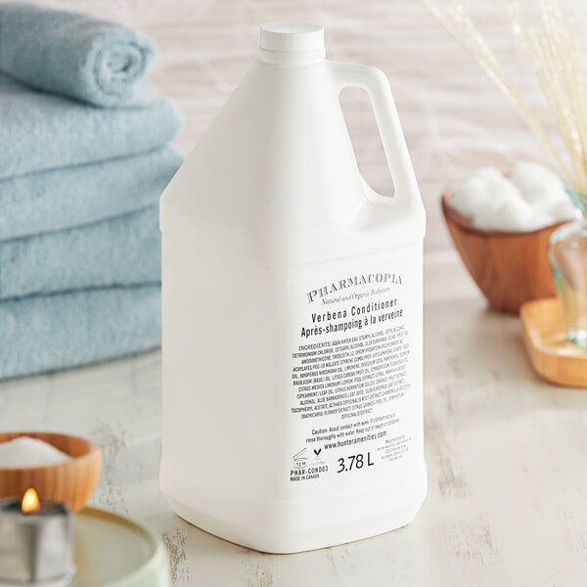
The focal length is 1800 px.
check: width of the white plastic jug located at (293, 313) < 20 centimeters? Yes
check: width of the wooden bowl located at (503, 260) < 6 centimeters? No
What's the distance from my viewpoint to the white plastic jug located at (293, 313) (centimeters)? 103.4 centimeters
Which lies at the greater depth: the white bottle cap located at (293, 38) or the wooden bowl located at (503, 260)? The wooden bowl
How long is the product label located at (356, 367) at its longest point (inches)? 5.4 inches
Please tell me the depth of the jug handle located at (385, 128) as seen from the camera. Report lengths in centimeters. 106.8 centimeters
